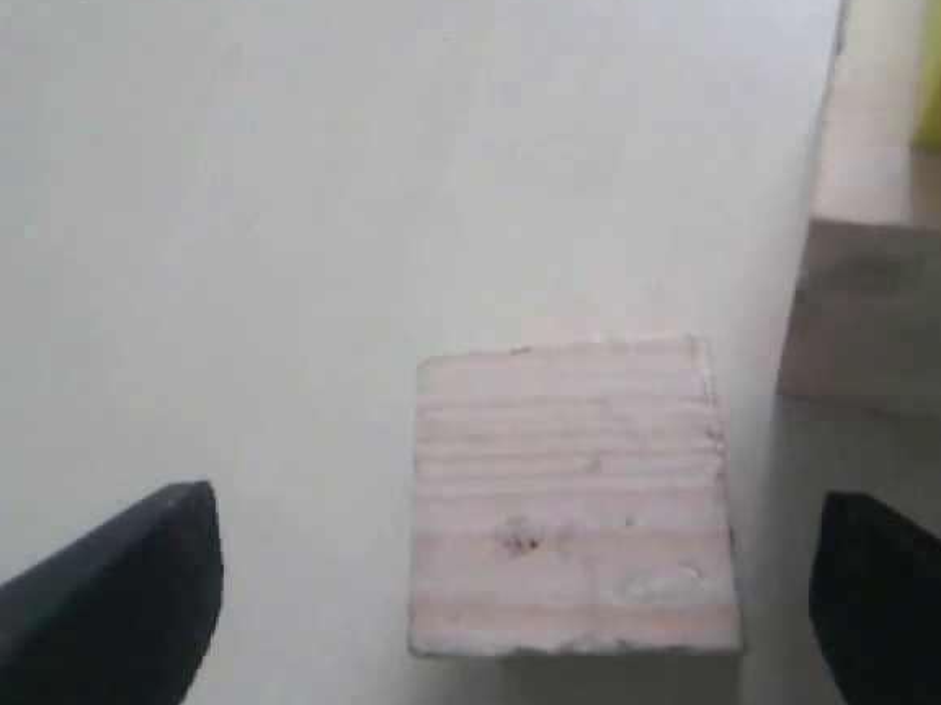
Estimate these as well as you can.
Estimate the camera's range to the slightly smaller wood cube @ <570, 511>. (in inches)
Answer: 4.8 in.
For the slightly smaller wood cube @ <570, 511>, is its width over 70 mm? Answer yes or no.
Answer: No.
